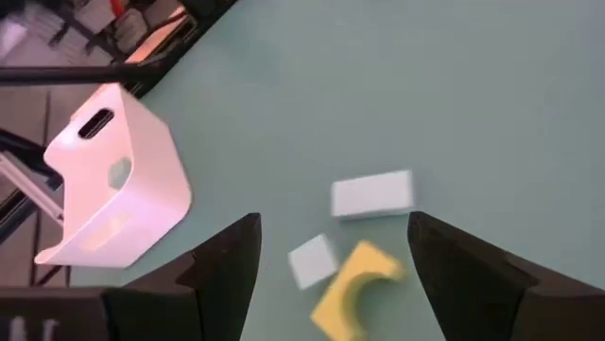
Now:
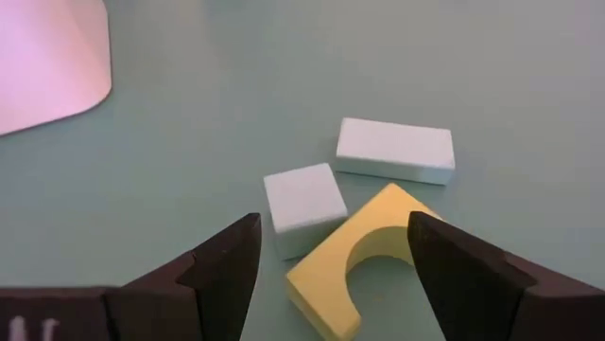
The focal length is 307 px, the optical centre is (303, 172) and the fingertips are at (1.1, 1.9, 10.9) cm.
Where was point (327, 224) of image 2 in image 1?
[328, 278]
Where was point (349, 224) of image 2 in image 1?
[339, 275]
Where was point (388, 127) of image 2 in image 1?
[365, 181]
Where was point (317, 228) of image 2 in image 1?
[322, 282]
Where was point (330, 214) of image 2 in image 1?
[328, 273]
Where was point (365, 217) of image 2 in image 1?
[347, 269]
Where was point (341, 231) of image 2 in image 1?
[336, 280]
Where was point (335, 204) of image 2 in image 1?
[330, 264]
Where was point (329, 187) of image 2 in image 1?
[326, 252]
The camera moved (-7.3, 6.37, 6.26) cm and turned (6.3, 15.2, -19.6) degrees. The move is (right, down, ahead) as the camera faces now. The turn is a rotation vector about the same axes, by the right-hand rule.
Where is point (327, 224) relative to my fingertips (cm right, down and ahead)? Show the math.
Match in image 1: (328, 278)
Lens distortion: small
Corrected for the turn = (328, 278) rotated by (-6.3, -15.2, 19.6) degrees = (200, 309)
Parallax in x = 200 - 327 = -127 px
Pixels from centre = 200 - 303 = -103 px
Depth = (focal length · move right - pixels from centre · move ahead) / parallax = (307 · (-7.3) - (-103) · 6.26) / (-127) = (-2241.1 - (-644.78)) / (-127) = -1596.32 / (-127) = 12.6 cm
Right of the camera = (x - centre x) · depth / focal length = (327 - 303) · 12.6 / 307 = 1.0 cm
Down from the camera = (y - centre y) · depth / focal length = (224 - 172) · 12.6 / 307 = 2.1 cm
From the fingertips = (right, down, depth) - fingertips = (1.0, 2.1, 12.6) - (1.1, 1.9, 10.9) = (-0.1, 0.2, 1.7) cm
Between the fingers? maybe
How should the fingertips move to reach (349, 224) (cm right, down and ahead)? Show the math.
Match in image 1: (339, 275)
Lens distortion: small
Corrected for the turn = (339, 275) rotated by (-6.3, -15.2, 19.6) degrees = (213, 308)
Parallax in x = 213 - 349 = -136 px
Pixels from centre = 213 - 303 = -90 px
Depth = (focal length · move right - pixels from centre · move ahead) / parallax = (307 · (-7.3) - (-90) · 6.26) / (-136) = (-2241.1 - (-563.4)) / (-136) = -1677.7 / (-136) = 12.3 cm
Right of the camera = (x - centre x) · depth / focal length = (349 - 303) · 12.3 / 307 = 1.8 cm
Down from the camera = (y - centre y) · depth / focal length = (224 - 172) · 12.3 / 307 = 2.1 cm
From the fingertips = (right, down, depth) - fingertips = (1.8, 2.1, 12.3) - (1.1, 1.9, 10.9) = (0.7, 0.2, 1.4) cm
Between the fingers? maybe
